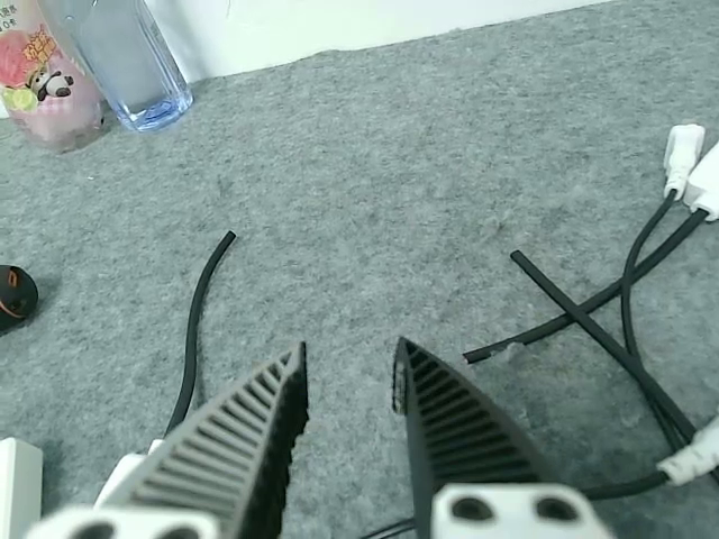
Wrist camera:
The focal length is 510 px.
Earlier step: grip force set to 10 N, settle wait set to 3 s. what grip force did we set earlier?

10 N

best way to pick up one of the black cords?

Pinch it gently and lift slowly.

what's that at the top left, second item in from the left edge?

It's a clear, bluish bottle.

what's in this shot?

A gripper is over a grey felt-like surface with several black cords with white ends, and a clear bottle and a pink container are at the back left.

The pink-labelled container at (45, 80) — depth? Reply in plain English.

Its depth is about 37.1 cm.

